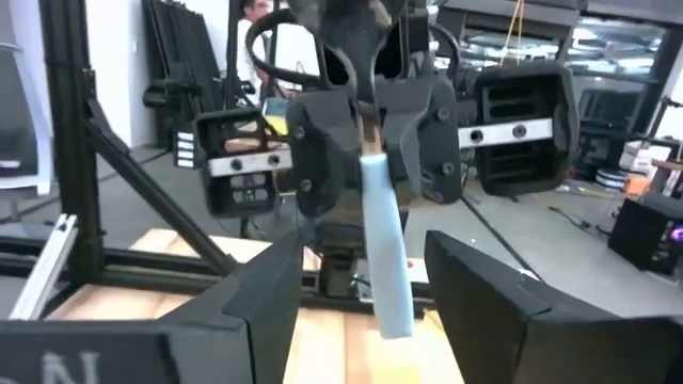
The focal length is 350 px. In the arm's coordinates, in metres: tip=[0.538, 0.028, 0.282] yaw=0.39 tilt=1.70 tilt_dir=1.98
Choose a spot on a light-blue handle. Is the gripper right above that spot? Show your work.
Light-blue handle: pixel (384, 256)
Going straight down, the gripper lands at: (373, 247)
Error right in the image ≈ 0.005 m
Error up in the image ≈ 0.005 m (measured parallel to the ground, though from here the point appears below the landing spot)
Image right, in the arm's axes = (cos(yaw), sin(yaw)) = (cos(0.39), sin(0.39)) = (0.925, 0.380)
Image up, in the arm's axes = (-sin(yaw), cos(yaw)) = (-0.380, 0.925)
Move = error right · image right + error up · image up = 0.005 · (0.925, 0.380) + 0.005 · (-0.380, 0.925) = (0.003, 0.007) m
Goal = tip + move = (0.538, 0.028) + (0.003, 0.007) = (0.541, 0.035) m
Length of the move = √(0.003² + 0.007²) = 0.008 m
Lined up (within 0.02 m)? 0.008 < 0.02, so yes
